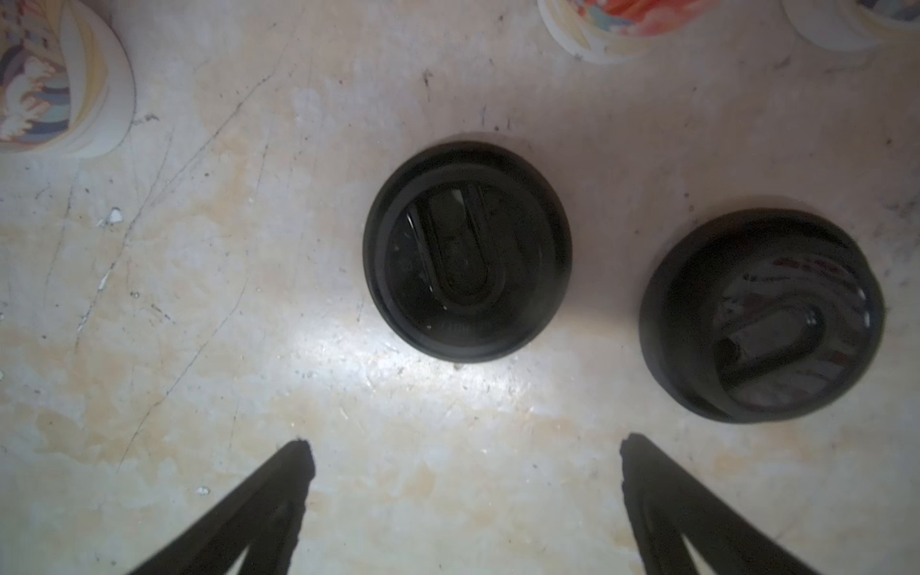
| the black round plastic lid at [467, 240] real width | 9 centimetres |
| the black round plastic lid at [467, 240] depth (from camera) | 13 centimetres |
